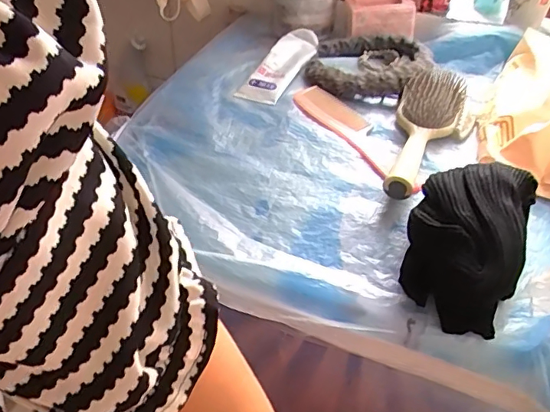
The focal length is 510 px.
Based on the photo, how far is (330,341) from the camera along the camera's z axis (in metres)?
0.47

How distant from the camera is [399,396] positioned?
48.1cm

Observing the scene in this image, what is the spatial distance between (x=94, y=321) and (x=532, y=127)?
492 millimetres

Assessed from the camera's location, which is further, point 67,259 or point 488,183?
point 488,183

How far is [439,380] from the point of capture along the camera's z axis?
45.0cm

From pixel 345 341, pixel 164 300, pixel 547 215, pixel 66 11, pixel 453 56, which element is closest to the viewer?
pixel 66 11

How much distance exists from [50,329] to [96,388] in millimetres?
34

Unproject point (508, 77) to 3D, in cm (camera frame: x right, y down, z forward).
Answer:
(30.4, -16.7, 66.8)

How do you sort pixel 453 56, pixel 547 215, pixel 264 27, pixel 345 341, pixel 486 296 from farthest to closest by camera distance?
pixel 264 27
pixel 453 56
pixel 547 215
pixel 345 341
pixel 486 296

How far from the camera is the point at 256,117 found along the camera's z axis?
0.63 m

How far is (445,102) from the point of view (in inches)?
22.39

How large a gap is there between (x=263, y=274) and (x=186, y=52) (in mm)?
632

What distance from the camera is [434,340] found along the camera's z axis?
443mm

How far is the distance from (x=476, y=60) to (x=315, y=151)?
29.4 cm

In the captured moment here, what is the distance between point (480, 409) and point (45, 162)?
426 millimetres

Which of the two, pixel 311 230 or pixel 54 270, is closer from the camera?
pixel 54 270

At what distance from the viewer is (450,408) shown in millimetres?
463

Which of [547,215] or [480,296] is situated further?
[547,215]

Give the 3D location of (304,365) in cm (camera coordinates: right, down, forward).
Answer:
(2.9, 15.8, 50.7)

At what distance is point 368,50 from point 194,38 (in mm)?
378

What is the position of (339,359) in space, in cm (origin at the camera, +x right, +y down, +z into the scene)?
(6.0, 14.3, 47.7)

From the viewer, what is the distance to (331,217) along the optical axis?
1.702ft

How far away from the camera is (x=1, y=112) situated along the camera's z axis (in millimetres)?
143
